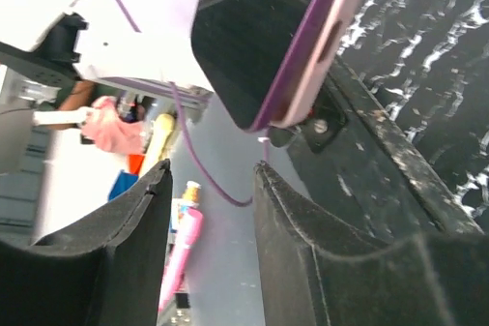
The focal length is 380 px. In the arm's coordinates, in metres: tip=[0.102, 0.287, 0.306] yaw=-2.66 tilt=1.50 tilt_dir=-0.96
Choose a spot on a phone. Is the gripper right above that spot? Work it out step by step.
Phone: at (268, 29)
Where the gripper would land: right of the image
Offset right in the image ≈ 0.042 m, after correcting for the viewing angle (in raw pixels, the point is left of the landing spot)
Offset up in the image ≈ 0.039 m
Image right, in the arm's axes = (cos(yaw), sin(yaw)) = (cos(-2.66), sin(-2.66)) = (-0.886, -0.463)
Image up, in the arm's axes = (-sin(yaw), cos(yaw)) = (0.463, -0.886)
Move = offset right × image right + offset up × image up = 0.042 × (-0.886, -0.463) + 0.039 × (0.463, -0.886) = (-0.019, -0.054) m
Goal = tip + move = (0.102, 0.287) + (-0.019, -0.054) = (0.083, 0.233) m
Length of the move = √((-0.019)² + (-0.054)²) = 0.057 m
Lined up (within 0.02 m)? 0.057 ≥ 0.02, so no
